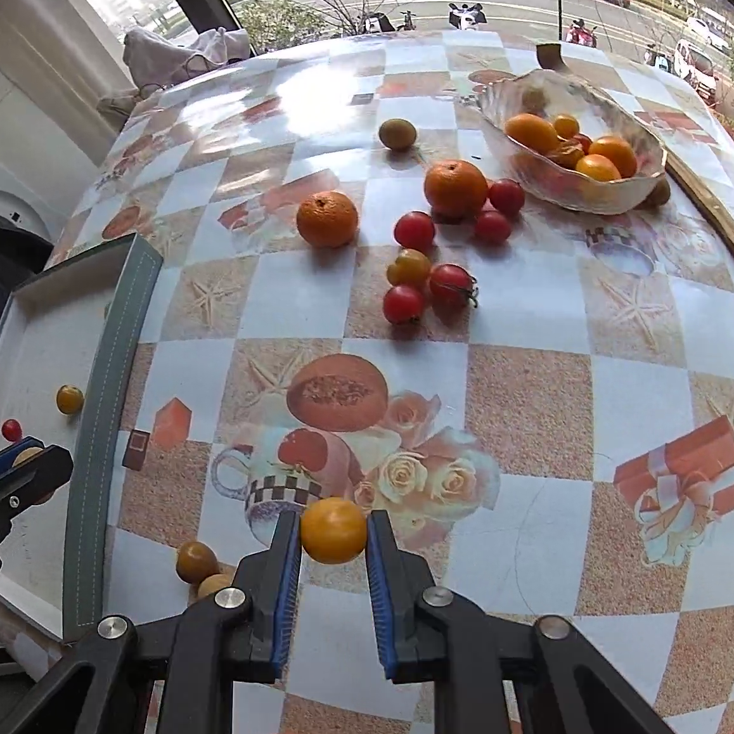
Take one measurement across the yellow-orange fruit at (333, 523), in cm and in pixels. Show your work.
Actual size ≈ 2.1 cm
Opposite edges: (333, 497), (333, 564)
Size in the image = 564 − 497 = 67 px
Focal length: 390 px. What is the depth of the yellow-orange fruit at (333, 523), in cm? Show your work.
Distance from the camera = focal length × actual size ÷ size in the image = 390 × 2.1 ÷ 67 = 12.2 cm
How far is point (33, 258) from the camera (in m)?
0.495
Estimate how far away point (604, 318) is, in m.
0.166
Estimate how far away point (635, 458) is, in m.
0.146
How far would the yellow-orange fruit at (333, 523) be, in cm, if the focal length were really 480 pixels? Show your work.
Distance from the camera = focal length × actual size ÷ size in the image = 480 × 2.1 ÷ 67 = 15.0 cm
